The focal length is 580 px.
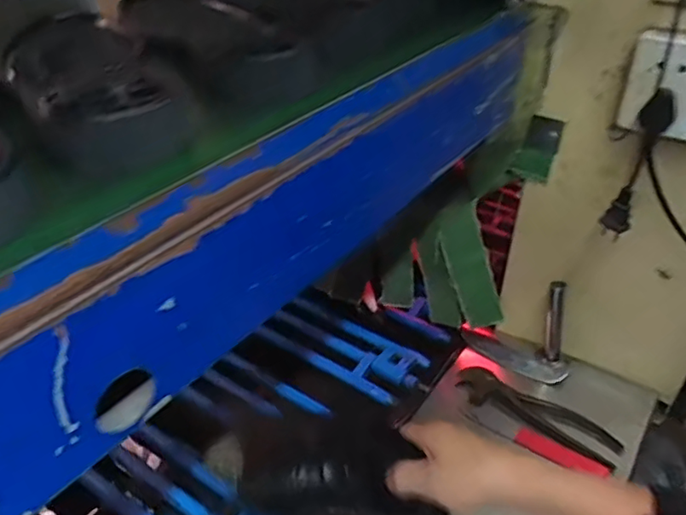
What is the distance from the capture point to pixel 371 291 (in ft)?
2.817

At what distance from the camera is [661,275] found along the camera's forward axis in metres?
0.629

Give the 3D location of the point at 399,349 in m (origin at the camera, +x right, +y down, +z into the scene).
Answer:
(0.080, 0.130, 0.822)

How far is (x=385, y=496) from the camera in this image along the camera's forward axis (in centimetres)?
50.6

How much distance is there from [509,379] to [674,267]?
23.7 cm

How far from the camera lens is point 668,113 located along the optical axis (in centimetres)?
51.1

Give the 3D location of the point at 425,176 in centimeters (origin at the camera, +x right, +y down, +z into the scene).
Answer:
(5.8, -5.7, 40.4)

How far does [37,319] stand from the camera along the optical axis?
0.203 metres

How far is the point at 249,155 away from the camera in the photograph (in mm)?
301

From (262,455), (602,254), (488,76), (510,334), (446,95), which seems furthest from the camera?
(510,334)

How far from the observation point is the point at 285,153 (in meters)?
0.300

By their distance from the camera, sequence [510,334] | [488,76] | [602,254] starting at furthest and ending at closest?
1. [510,334]
2. [602,254]
3. [488,76]

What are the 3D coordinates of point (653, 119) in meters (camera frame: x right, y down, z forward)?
(0.283, -0.126, 0.519)

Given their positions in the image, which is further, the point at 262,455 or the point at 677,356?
the point at 677,356

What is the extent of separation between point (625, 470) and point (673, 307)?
0.628ft

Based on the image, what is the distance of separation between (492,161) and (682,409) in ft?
3.364

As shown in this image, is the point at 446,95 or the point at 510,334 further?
the point at 510,334

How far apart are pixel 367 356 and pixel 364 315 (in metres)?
0.081

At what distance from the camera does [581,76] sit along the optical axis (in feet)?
1.888

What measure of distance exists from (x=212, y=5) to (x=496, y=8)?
0.820 ft

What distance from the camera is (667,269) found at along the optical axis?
0.618 meters

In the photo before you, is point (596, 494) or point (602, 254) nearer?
point (596, 494)

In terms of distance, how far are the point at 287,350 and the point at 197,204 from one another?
1.938ft
